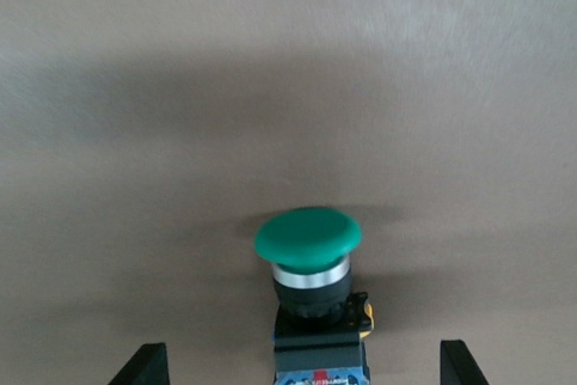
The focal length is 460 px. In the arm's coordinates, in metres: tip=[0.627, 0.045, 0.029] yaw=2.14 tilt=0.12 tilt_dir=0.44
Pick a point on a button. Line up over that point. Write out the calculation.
Button: pixel (310, 239)
Where the gripper would land: (305, 340)
Error right in the picture: about 0.001 m
Error up in the picture: about 0.037 m
Picture right, in the arm's axes = (cos(yaw), sin(yaw)) = (cos(2.14), sin(2.14)) = (-0.539, 0.842)
Picture up, in the arm's axes = (-sin(yaw), cos(yaw)) = (-0.842, -0.539)
Move = error right * picture right + error up * picture up = 0.001 * (-0.539, 0.842) + 0.037 * (-0.842, -0.539) = (-0.032, -0.019) m
New position = tip + move = (0.627, 0.045) + (-0.032, -0.019) = (0.595, 0.026) m
Distance to move = sqrt((-0.032)^2 + (-0.019)^2) = 0.037 m
Lined up before the move (within 0.02 m)? 0.037 >= 0.02, so no
